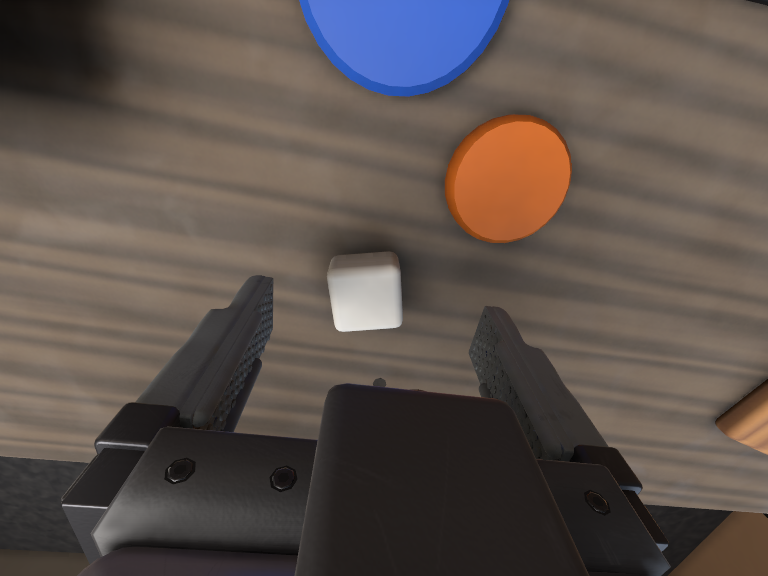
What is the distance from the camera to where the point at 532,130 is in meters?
0.165

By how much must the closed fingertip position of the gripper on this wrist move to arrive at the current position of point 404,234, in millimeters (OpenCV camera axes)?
(15, -45, 41)

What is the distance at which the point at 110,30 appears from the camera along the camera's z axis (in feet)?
0.498

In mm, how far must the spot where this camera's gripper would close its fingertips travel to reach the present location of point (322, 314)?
73

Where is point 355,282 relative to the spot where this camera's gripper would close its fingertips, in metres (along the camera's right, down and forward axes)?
(-0.012, -0.016, 0.022)

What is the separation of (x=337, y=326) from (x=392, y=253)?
5.2cm

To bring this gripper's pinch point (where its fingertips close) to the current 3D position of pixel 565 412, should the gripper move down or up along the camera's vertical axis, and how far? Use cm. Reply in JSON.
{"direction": "down", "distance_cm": 2.3}

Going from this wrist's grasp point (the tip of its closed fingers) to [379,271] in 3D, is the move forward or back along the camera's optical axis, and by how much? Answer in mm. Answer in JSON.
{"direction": "forward", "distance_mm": 21}

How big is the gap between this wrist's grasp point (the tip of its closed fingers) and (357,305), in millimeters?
31

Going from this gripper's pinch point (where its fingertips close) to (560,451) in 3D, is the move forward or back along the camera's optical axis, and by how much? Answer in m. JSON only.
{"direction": "back", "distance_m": 0.067}

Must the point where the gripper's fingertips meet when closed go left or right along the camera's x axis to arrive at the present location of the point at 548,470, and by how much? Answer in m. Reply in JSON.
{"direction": "right", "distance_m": 0.038}

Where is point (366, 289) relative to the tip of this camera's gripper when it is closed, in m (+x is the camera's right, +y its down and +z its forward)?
(-0.006, -0.013, 0.025)

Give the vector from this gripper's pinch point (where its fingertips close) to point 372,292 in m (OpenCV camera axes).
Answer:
(-0.003, -0.011, 0.025)

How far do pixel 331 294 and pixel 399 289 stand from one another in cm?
3.7

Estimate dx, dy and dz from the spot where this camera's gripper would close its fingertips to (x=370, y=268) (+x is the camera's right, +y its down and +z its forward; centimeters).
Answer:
(-0.4, -2.4, 2.2)

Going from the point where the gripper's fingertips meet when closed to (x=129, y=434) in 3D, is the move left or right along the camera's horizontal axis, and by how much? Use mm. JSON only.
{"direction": "left", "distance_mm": 51}

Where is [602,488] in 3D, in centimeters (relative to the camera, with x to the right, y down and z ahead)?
(4.5, 4.1, 7.0)

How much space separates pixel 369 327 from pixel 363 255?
41 mm

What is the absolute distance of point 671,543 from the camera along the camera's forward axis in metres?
1.819

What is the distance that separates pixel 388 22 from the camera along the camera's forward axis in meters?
0.142
